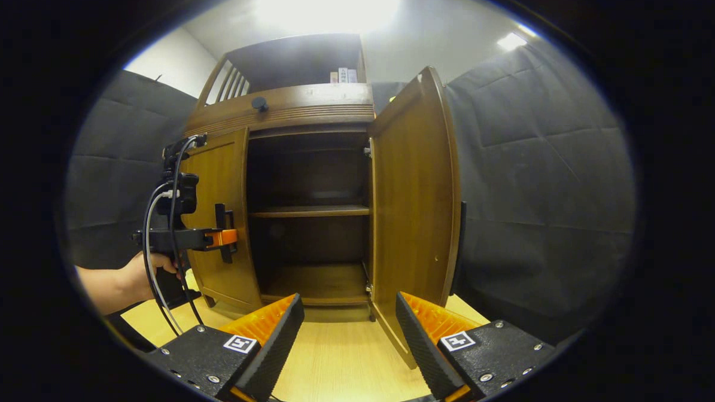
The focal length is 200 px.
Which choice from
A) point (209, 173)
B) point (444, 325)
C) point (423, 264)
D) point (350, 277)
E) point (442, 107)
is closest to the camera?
point (444, 325)

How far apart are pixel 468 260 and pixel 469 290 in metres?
0.171

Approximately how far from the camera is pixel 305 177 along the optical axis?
0.756 m

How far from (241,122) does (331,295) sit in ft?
1.924

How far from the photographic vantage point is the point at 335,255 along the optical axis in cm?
79.7

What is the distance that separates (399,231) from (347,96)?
395 mm

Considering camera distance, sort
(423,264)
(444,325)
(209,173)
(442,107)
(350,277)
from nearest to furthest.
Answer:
1. (444,325)
2. (442,107)
3. (423,264)
4. (209,173)
5. (350,277)

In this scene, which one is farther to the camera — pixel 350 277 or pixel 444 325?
pixel 350 277

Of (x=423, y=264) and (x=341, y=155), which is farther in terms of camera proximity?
(x=341, y=155)

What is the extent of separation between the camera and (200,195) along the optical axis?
13.36 inches

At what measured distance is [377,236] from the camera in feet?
1.376

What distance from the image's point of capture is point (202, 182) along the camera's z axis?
13.24 inches

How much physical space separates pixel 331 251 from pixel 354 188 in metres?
0.324

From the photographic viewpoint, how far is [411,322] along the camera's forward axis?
3.76 inches

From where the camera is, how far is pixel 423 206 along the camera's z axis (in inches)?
8.87

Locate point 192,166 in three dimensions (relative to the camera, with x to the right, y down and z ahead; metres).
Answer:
(-0.409, -0.106, 0.340)

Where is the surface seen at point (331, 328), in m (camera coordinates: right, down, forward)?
(-0.070, 0.402, 0.423)

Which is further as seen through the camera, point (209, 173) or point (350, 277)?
point (350, 277)

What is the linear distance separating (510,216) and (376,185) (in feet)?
2.072

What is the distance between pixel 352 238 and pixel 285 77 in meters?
0.996

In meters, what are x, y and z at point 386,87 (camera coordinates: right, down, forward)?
(0.225, -0.976, 1.198)

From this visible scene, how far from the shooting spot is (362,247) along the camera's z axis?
79.6 cm

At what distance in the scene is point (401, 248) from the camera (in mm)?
294
